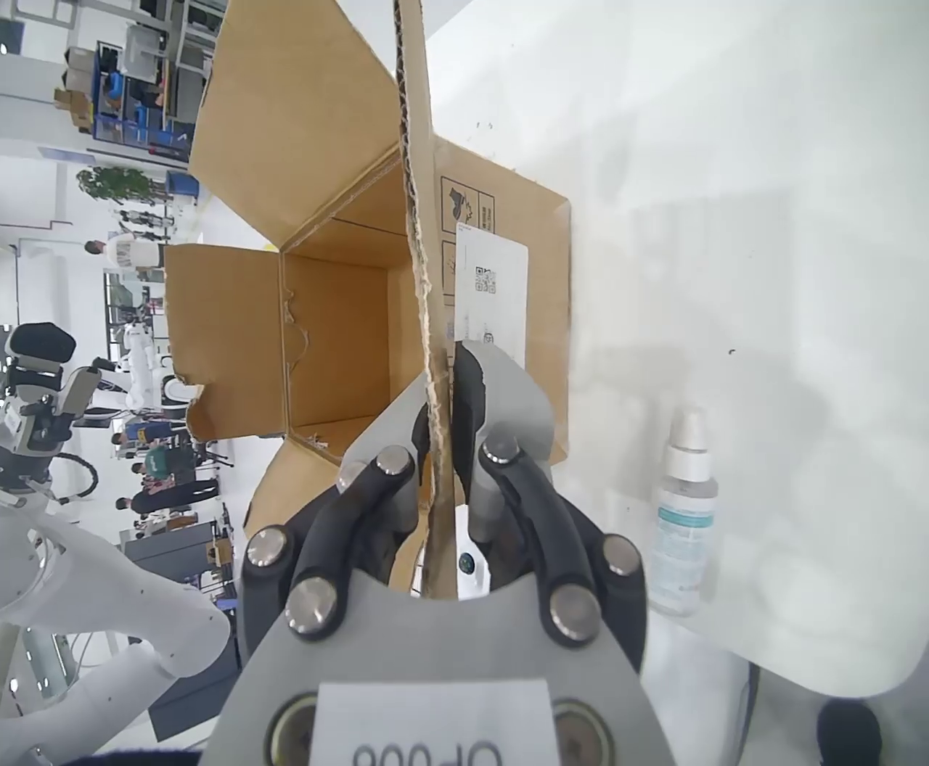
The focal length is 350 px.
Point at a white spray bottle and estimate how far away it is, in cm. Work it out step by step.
Position in the image: (684, 509)
Endpoints: (671, 616), (697, 411)
Apparent size = √((697 - 671)² + (616 - 411)²) = 207 px
Physical size ≈ 14.3 cm
Distance from the camera = focal length · physical size / apparent size = 350 · 14.3 / 207 = 24.2 cm
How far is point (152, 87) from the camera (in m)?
4.067
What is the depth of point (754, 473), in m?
0.217
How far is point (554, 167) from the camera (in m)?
0.311
